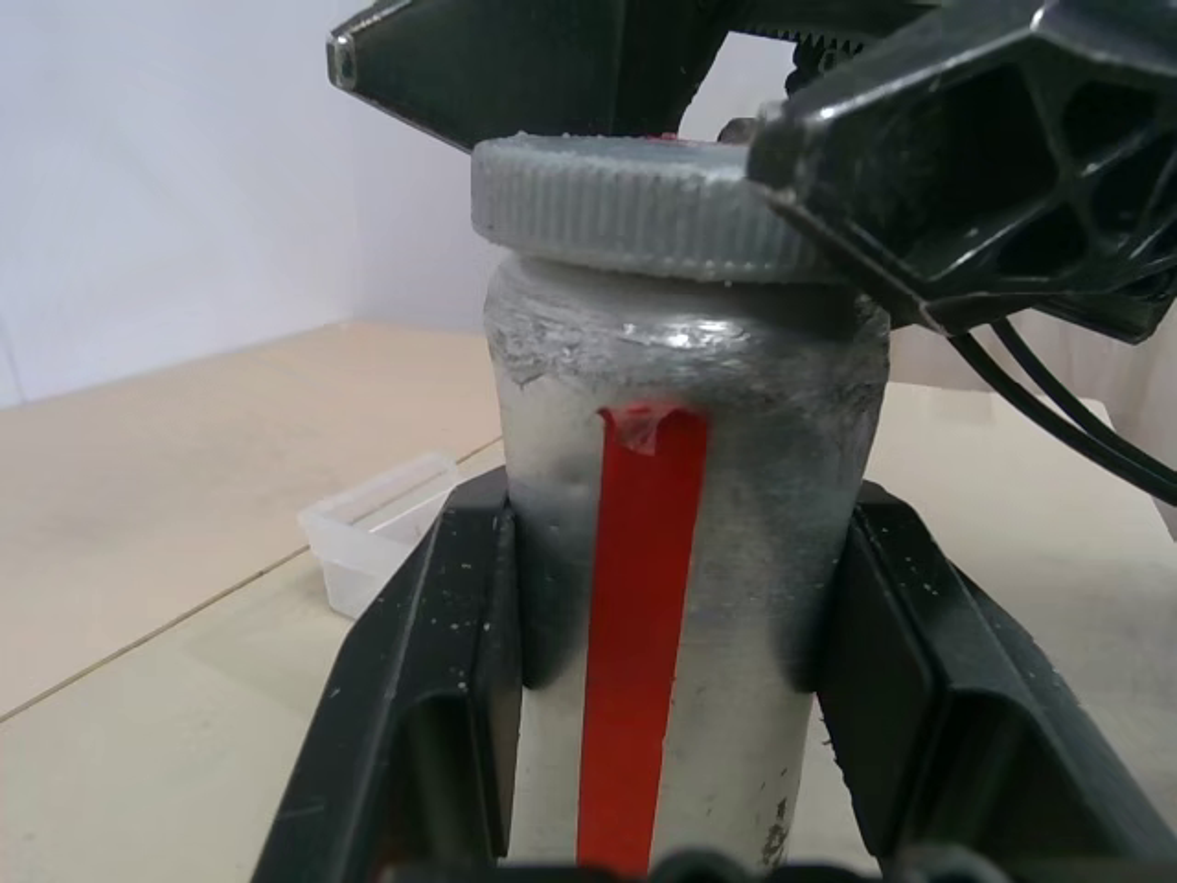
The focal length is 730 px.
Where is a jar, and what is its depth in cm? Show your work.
Position in the image: (670, 606)
Opposite edges: (516, 509), (855, 490)
Apparent span = √((855 − 516)² + (509 − 490)²) = 340 px
Real span ≈ 3.4 cm
Depth = focal length × real span / apparent span = 730 × 3.4 / 340 = 7.3 cm
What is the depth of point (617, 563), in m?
0.068
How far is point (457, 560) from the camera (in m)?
0.071
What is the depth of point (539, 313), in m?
0.066
